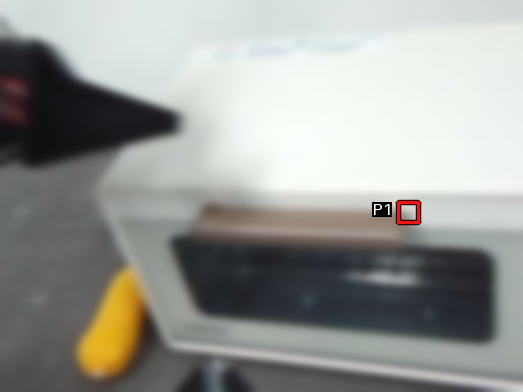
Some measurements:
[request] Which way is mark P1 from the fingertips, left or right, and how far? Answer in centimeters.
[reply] Right: 11.1 centimeters
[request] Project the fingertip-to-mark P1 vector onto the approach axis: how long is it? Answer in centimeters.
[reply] 27.1 centimeters
